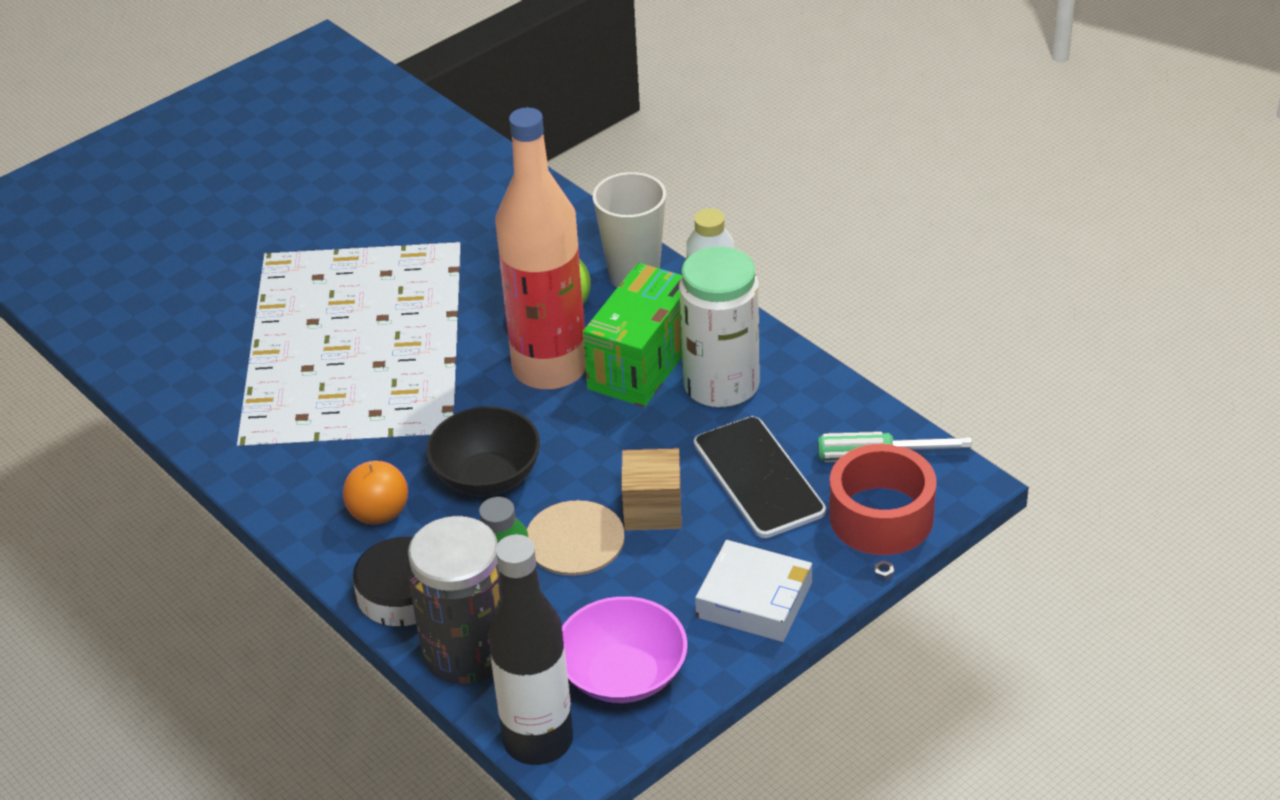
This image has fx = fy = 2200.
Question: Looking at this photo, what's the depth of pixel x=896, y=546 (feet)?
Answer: roughly 6.5 ft

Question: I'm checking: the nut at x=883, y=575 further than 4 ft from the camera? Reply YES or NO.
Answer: YES

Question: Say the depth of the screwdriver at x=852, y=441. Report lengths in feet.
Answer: roughly 6.8 ft

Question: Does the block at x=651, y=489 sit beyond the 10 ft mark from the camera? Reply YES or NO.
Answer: NO

